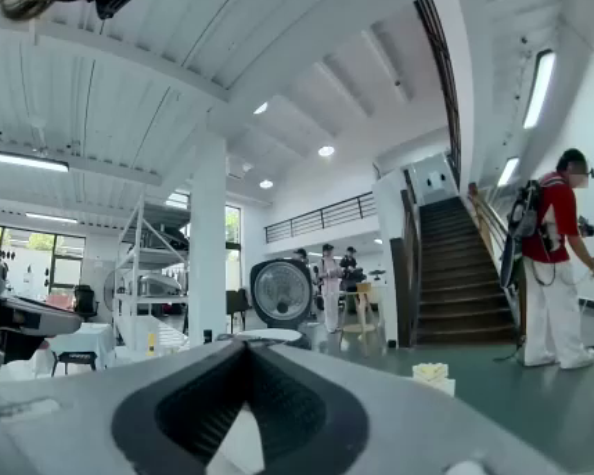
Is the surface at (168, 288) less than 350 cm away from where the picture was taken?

yes

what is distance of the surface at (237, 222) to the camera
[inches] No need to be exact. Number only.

351

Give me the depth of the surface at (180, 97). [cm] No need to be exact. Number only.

159

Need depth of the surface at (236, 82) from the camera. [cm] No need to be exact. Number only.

158

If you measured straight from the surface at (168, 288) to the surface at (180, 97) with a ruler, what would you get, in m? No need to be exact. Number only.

1.93

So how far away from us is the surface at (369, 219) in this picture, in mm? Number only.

6995

